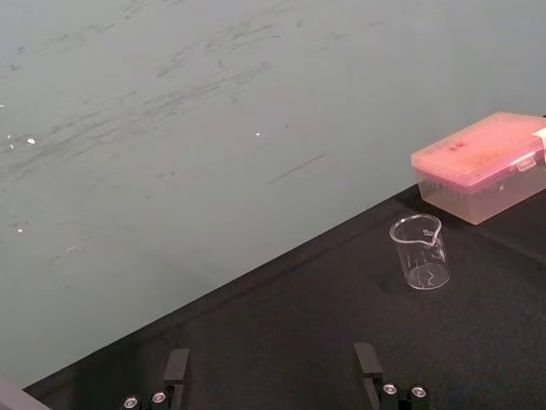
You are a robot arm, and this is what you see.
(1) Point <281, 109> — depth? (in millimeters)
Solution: 677 mm
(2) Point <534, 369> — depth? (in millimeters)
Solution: 235 mm
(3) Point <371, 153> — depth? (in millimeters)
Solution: 747 mm
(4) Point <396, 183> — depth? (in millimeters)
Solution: 778 mm
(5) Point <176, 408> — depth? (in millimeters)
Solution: 143 mm
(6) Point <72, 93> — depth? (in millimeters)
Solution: 584 mm
